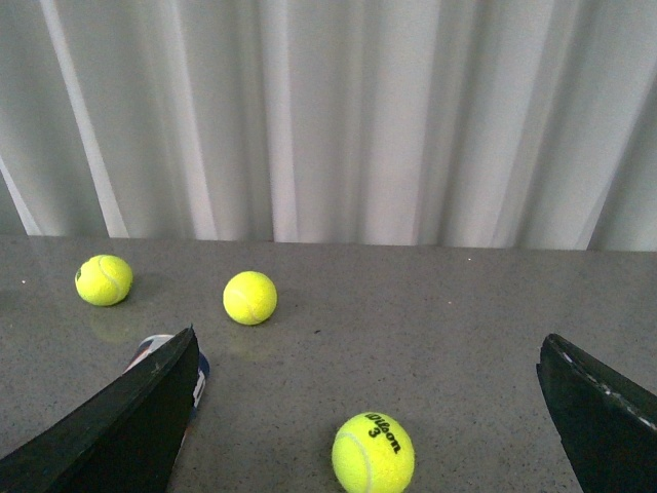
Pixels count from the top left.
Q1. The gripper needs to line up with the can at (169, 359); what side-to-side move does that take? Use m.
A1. 0.041 m to the left.

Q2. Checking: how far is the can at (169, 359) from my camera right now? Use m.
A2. 0.086 m.

